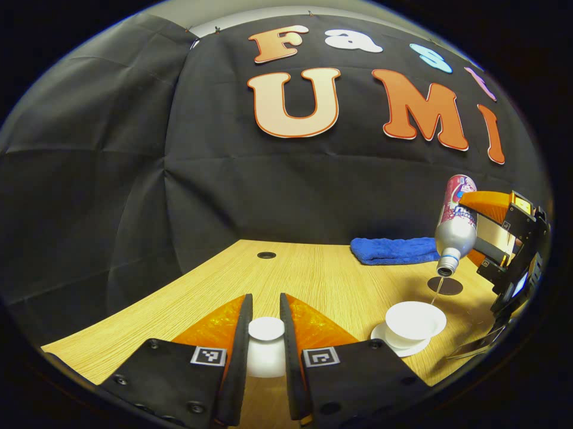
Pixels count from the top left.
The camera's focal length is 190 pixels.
Q: Which one is more in the foreground, the spot at pixel <407, 229> or the lid @ <265, 330>?
A: The lid @ <265, 330>.
Q: For the spot at pixel <347, 149> and the spot at pixel <225, 193>, whose distance to the camera is larger?
A: The spot at pixel <225, 193>.
Q: Distance, the lid @ <265, 330> to the spot at pixel <268, 254>? No need to be exact.
A: Approximately 509 mm.
